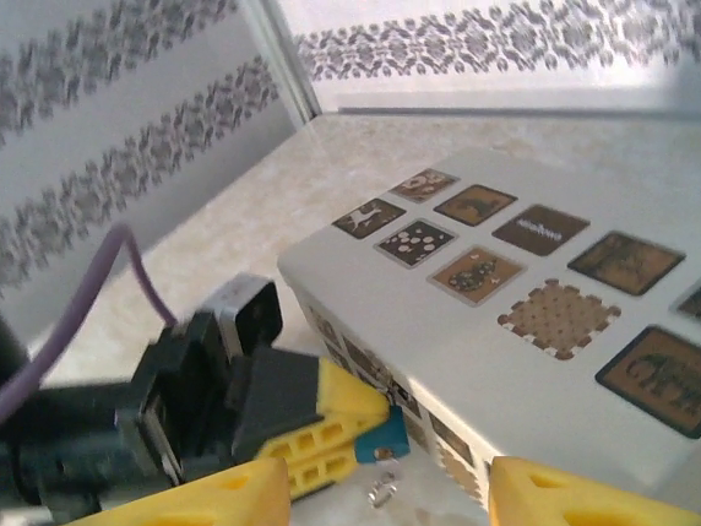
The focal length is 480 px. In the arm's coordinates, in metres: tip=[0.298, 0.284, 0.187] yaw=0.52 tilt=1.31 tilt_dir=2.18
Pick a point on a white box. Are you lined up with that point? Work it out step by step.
White box: at (501, 379)
Where the gripper would land if lowered straight down: below the image
Offset right in the image ≈ 0.022 m
Offset up in the image ≈ 0.082 m
Image right, in the arm's axes = (cos(yaw), sin(yaw)) = (cos(0.52), sin(0.52)) = (0.868, 0.497)
Image up, in the arm's axes = (-sin(yaw), cos(yaw)) = (-0.497, 0.868)
Move = offset right × image right + offset up × image up = 0.022 × (0.868, 0.497) + 0.082 × (-0.497, 0.868) = (-0.022, 0.082) m
Target = tip + move = (0.298, 0.284) + (-0.022, 0.082) = (0.276, 0.366) m
Distance to move = √((-0.022)² + 0.082²) = 0.085 m
Lined up (within 0.02 m)? 0.085 ≥ 0.02, so no
